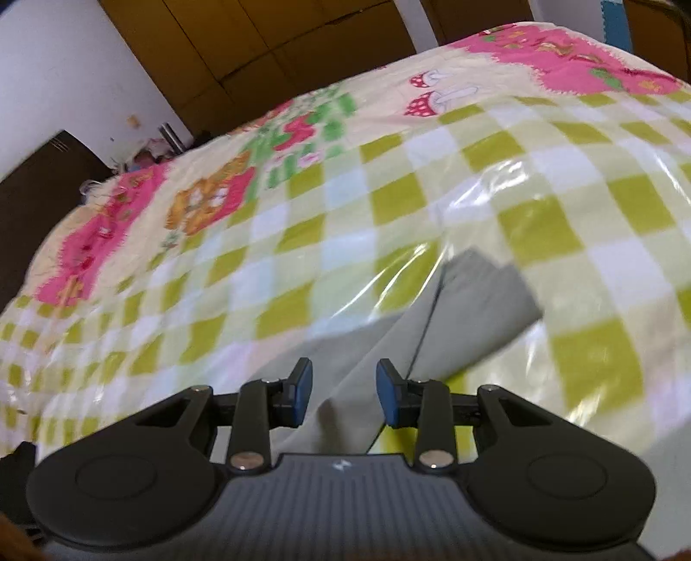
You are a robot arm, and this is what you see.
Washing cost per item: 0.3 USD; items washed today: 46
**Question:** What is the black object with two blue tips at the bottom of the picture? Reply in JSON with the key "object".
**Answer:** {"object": "robot gripper"}

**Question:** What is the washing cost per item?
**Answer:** The washing cost is 0.3 USD per item.

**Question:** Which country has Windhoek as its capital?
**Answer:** Windhoek is the capital of Namibia.

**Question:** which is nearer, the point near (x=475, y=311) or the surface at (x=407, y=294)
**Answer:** the point near (x=475, y=311)

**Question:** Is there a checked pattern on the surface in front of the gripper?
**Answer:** Yes, there is.

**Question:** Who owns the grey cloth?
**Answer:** The photo doesn't show who owns it, so I can't tell.

